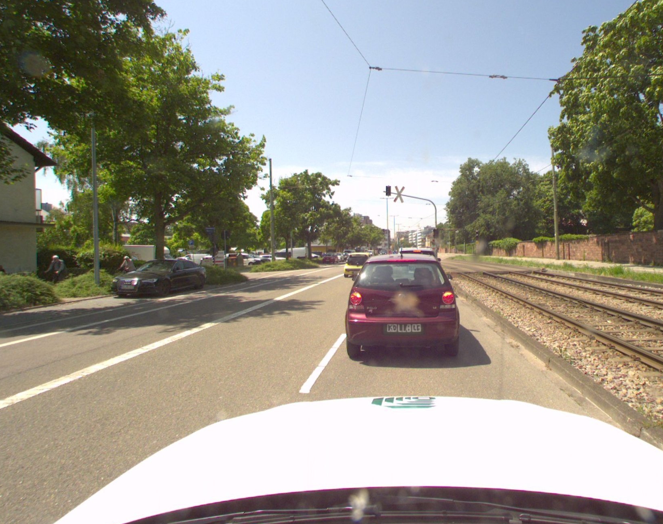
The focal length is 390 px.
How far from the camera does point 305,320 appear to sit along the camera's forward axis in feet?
29.4

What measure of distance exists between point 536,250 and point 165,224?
3649cm

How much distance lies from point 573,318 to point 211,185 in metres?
18.7

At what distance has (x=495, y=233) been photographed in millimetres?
62636

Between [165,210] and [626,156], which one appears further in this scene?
[165,210]

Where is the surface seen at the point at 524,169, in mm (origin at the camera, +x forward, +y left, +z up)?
(65022, -34746, 16372)

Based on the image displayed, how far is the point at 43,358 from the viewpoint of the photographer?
6744 mm

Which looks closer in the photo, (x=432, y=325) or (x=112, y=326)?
(x=432, y=325)

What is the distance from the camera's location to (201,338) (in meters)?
7.47

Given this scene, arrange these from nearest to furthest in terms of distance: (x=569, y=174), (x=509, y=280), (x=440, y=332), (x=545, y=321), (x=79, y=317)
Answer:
(x=440, y=332) → (x=545, y=321) → (x=79, y=317) → (x=509, y=280) → (x=569, y=174)

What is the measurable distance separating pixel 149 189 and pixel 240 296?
29.0ft

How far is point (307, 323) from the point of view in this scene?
8.58 meters

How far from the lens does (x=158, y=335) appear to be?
26.4 ft

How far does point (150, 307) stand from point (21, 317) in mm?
3054

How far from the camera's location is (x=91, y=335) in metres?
8.61

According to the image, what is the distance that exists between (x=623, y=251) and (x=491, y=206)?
40.9 meters

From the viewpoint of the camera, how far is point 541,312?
339 inches

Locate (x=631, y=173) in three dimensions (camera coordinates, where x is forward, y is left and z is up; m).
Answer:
(18.37, -16.04, 4.64)

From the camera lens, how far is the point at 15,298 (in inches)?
548

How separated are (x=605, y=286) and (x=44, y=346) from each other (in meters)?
16.6

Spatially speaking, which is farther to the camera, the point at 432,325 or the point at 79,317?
the point at 79,317

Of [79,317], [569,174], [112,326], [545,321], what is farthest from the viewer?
[569,174]

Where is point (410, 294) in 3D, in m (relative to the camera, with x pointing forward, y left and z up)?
(5.24, -1.11, -0.44)
